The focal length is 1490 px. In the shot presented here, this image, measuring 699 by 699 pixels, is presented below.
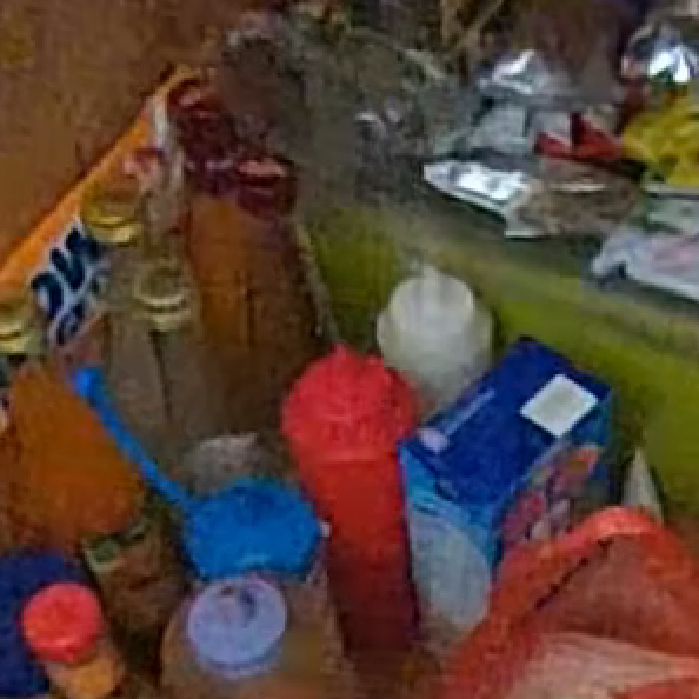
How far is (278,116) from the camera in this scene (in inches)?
30.07

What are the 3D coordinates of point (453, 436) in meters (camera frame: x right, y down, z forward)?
(0.049, 0.041, 0.700)

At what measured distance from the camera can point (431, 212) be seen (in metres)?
0.787

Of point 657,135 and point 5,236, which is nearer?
point 5,236

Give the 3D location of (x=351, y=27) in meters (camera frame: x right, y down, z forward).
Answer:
(0.002, -0.162, 0.762)

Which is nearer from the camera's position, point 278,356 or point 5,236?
point 5,236

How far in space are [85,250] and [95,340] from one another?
0.045 meters

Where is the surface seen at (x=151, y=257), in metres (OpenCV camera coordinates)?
(-0.093, -0.044, 0.737)

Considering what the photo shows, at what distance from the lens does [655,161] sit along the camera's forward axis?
2.537ft

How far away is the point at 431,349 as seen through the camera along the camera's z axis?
2.517 feet

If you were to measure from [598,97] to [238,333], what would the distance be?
226 millimetres

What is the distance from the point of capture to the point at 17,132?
684mm

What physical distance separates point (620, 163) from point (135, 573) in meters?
0.329

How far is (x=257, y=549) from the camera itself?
704 mm

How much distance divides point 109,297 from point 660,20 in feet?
1.008

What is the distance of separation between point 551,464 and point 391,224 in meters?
0.161

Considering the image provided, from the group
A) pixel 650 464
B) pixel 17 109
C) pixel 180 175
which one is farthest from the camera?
pixel 650 464

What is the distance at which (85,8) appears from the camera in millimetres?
694

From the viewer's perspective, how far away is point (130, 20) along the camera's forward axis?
713 mm

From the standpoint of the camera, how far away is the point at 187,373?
0.753m

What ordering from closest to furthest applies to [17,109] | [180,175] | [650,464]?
[17,109], [180,175], [650,464]

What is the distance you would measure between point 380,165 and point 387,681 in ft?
0.886
